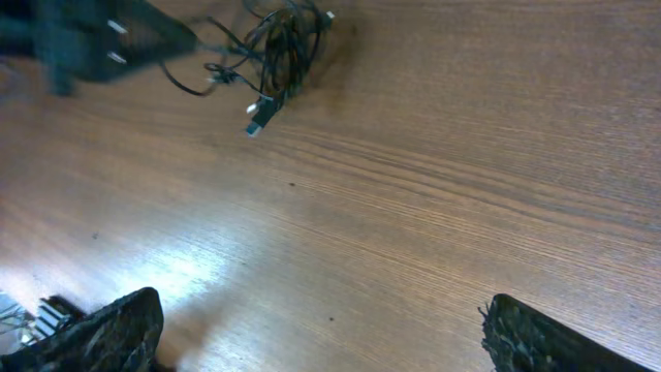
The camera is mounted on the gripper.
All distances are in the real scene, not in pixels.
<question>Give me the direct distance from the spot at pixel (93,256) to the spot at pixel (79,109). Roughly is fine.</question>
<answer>26 centimeters</answer>
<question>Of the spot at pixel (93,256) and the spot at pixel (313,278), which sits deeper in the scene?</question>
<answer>the spot at pixel (93,256)</answer>
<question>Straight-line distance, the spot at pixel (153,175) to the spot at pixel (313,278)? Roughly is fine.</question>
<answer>29 centimeters</answer>
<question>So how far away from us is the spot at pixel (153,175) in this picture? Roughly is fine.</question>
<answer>48 centimeters</answer>
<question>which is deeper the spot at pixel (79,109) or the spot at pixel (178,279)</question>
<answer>the spot at pixel (79,109)</answer>
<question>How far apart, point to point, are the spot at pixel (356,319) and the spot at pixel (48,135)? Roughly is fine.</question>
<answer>66 centimeters</answer>
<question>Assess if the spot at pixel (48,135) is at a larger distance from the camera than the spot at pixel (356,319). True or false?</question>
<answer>true</answer>
